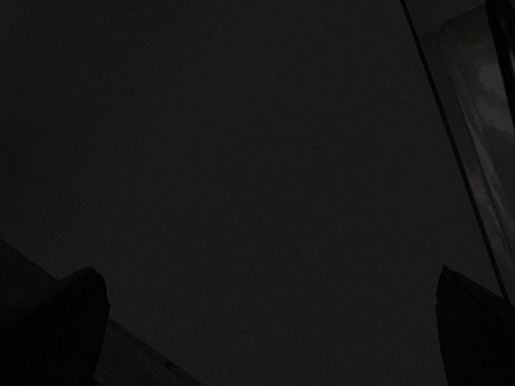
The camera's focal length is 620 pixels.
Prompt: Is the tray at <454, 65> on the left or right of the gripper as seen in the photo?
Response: Easy: right.

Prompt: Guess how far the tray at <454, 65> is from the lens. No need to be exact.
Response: I'd estimate 34 cm.

